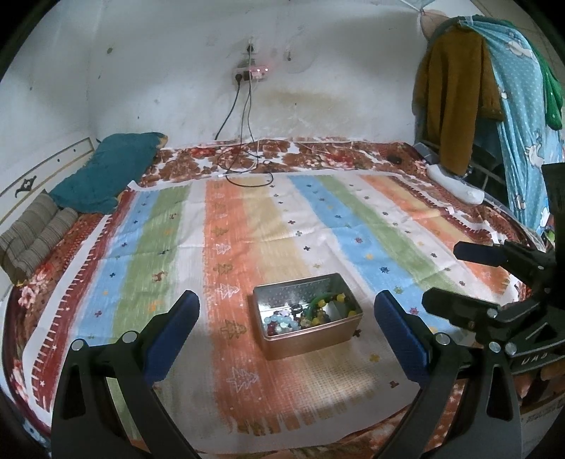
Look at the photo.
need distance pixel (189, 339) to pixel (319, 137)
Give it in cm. 120.4
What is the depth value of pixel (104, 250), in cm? 42.3
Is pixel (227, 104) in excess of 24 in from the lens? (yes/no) Yes.
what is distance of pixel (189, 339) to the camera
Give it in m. 0.277
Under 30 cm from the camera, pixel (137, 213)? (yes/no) No.
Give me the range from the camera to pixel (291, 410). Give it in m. 0.202
